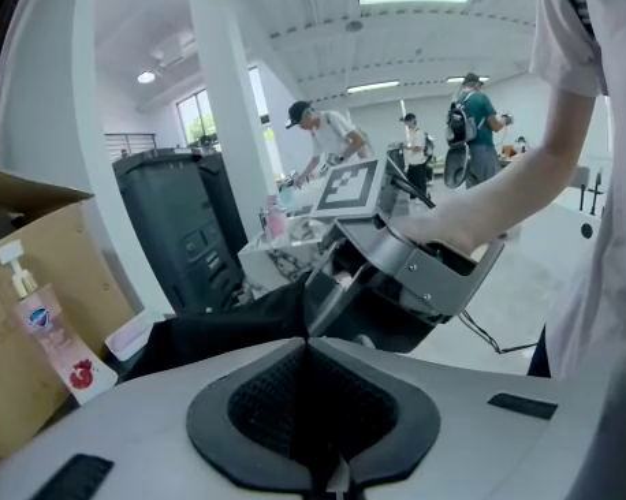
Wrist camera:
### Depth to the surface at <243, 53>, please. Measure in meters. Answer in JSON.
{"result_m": 0.999}

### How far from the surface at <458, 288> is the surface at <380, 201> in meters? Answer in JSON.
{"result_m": 0.085}

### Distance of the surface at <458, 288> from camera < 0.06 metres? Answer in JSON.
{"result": false}

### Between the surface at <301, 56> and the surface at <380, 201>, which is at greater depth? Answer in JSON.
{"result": "surface at <301, 56>"}

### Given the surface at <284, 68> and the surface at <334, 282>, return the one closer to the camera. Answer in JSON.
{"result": "surface at <334, 282>"}

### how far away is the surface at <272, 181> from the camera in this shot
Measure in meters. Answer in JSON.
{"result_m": 1.288}

